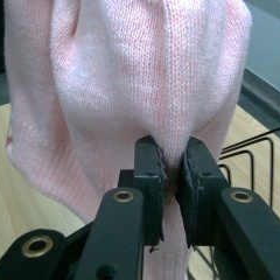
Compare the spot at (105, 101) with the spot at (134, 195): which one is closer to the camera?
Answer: The spot at (134, 195), by the look of it.
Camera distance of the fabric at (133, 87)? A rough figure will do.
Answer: 88 mm from the camera.
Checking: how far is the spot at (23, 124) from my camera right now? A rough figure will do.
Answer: Around 165 mm.
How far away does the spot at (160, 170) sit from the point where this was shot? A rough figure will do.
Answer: The spot at (160, 170) sits about 80 mm away.
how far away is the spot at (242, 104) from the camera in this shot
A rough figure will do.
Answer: I'd say 1435 mm.
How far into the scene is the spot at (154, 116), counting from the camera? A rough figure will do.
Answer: Somewhere near 90 mm.
